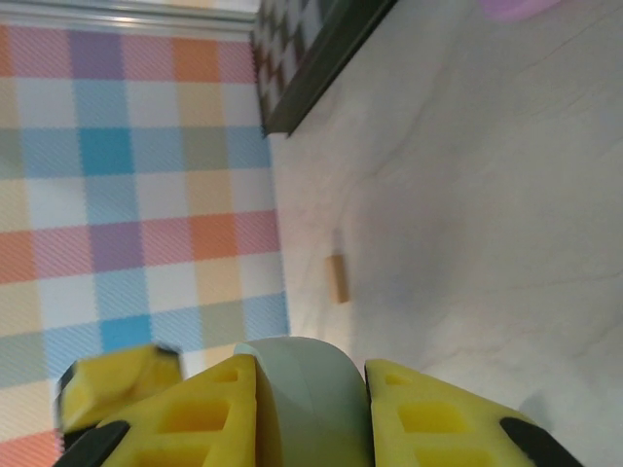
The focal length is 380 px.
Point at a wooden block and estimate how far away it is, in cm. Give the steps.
Location: (336, 267)
Edges: (333, 255), (340, 303)
Apparent size = √((340 − 333)² + (303 − 255)²) = 49 px
Actual size ≈ 5.9 cm
Distance = focal length × actual size / apparent size = 380 × 5.9 / 49 = 45.8 cm
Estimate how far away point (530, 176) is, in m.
0.220
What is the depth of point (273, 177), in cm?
73.0
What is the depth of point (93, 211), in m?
0.686
